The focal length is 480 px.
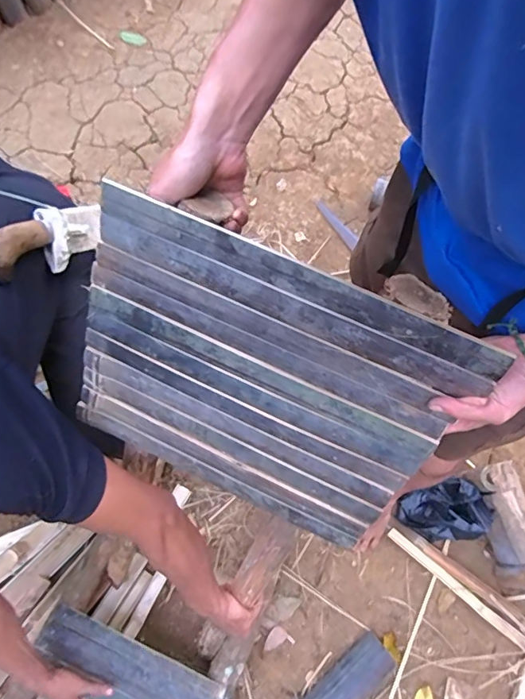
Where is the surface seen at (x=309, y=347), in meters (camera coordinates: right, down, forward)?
(0.046, -0.001, 0.472)

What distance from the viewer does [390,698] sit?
105.3 cm

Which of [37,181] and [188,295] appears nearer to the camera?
[188,295]

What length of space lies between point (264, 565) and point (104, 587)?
602 millimetres

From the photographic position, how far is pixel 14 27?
1.887 metres

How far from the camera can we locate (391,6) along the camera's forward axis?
1.007 feet

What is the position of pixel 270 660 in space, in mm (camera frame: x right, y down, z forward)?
(19, 720, 1079)

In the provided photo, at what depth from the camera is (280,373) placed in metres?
0.501

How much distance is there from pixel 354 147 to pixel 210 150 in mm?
1383

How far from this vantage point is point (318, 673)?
1.069 m

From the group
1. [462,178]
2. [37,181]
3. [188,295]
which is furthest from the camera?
[37,181]

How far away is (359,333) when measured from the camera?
0.444 metres

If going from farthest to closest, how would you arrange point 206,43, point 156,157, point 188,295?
point 206,43 → point 156,157 → point 188,295

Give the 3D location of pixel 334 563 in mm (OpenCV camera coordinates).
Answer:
(181, 538, 1176)

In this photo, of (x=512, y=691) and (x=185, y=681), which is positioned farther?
(x=512, y=691)

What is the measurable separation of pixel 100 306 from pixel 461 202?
0.374 meters

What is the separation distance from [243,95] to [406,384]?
298 mm

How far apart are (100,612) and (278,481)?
2.591 feet

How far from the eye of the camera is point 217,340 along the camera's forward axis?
50.4 cm

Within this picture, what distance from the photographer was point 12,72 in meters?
1.845

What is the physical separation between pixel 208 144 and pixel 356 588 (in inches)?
42.96

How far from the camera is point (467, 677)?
3.507 ft

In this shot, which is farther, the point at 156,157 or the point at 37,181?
the point at 156,157
